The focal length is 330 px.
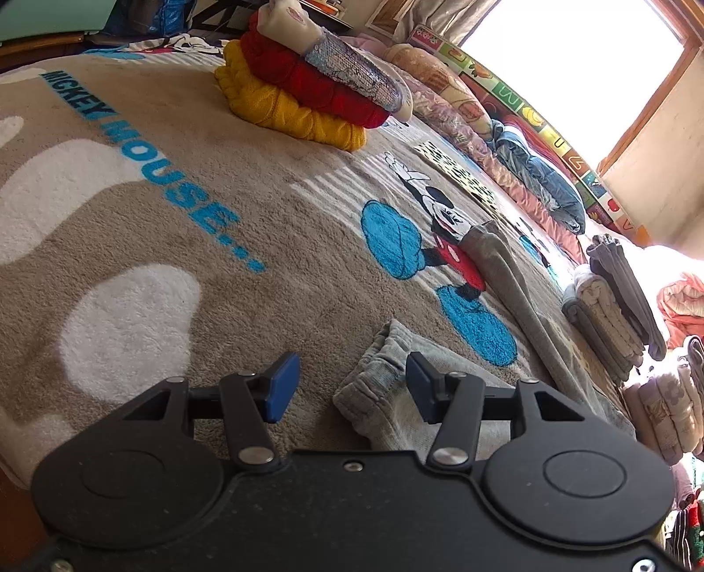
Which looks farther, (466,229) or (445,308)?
(466,229)

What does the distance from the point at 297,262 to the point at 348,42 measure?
56.47 inches

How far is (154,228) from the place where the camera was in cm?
16.0

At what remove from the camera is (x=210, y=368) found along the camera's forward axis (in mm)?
132

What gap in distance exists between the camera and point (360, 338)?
7.71 inches

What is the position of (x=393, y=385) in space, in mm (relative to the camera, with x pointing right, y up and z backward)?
(20, -50, -157)

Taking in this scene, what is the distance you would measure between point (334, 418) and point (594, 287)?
22.33 inches

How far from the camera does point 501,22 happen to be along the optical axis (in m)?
1.160

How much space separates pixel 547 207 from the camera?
3.812ft

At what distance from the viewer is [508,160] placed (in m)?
1.130

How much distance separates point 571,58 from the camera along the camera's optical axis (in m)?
1.121

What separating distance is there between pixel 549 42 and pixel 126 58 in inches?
72.57

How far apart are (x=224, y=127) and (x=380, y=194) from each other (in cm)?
18.7

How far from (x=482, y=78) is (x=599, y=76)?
2.288 feet

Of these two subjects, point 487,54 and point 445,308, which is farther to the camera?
point 487,54

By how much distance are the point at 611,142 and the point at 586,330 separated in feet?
4.926

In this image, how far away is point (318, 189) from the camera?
0.292 meters

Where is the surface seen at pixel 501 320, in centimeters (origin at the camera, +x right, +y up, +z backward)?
(16.1, -3.9, -33.1)

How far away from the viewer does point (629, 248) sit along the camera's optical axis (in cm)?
116.9

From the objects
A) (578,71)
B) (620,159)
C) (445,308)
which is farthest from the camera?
(620,159)

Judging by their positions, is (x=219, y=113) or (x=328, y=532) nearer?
(x=328, y=532)

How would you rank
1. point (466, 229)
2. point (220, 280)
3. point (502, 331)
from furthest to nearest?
point (466, 229), point (502, 331), point (220, 280)

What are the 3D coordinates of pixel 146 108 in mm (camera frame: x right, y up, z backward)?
(-192, 162, -225)
